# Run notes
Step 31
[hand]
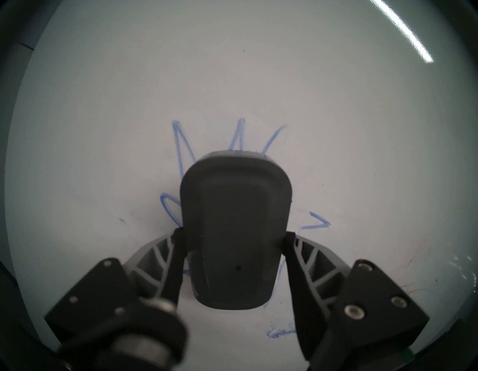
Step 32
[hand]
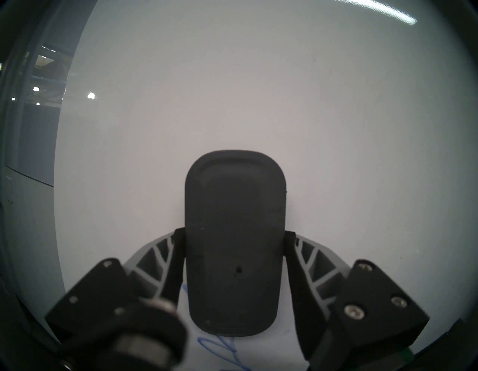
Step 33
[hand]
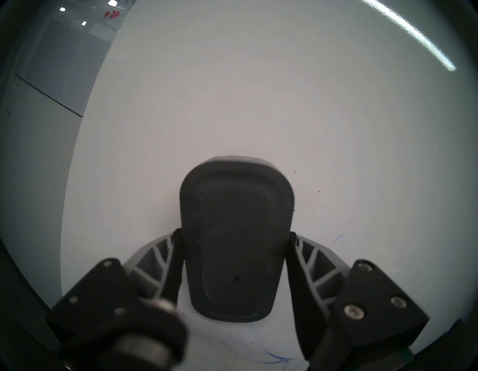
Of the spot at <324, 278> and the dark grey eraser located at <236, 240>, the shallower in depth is the spot at <324, 278>.
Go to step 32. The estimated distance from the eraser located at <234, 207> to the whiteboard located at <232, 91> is 10.8 cm.
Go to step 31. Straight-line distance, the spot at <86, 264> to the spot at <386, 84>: 33.1 cm.
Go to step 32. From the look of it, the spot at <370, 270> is 6.6 cm from the camera.
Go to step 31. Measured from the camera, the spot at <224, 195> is 9.5 cm away.
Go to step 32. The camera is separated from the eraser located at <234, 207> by 10.5 cm.
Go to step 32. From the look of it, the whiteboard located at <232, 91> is 15.5 cm from the camera.
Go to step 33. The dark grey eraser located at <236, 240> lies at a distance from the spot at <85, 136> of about 15.8 cm.
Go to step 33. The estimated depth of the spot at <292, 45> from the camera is 11.0 cm.
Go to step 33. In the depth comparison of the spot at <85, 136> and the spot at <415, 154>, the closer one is the spot at <415, 154>.
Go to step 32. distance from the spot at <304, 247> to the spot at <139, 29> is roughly 24.1 cm
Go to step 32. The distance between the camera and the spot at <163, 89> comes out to 15.3 cm.
